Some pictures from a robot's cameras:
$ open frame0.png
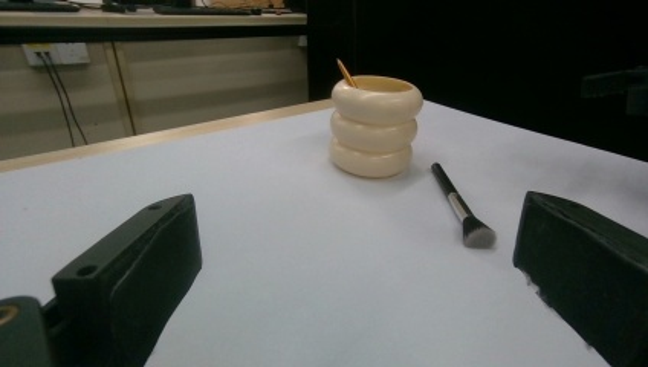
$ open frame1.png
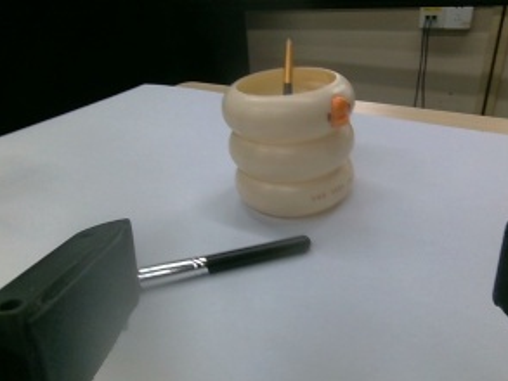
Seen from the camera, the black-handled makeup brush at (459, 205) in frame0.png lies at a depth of 0.321 m.
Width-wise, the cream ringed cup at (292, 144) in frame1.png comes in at 0.096 m.
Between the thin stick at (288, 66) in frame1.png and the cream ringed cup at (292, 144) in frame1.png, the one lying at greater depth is the thin stick.
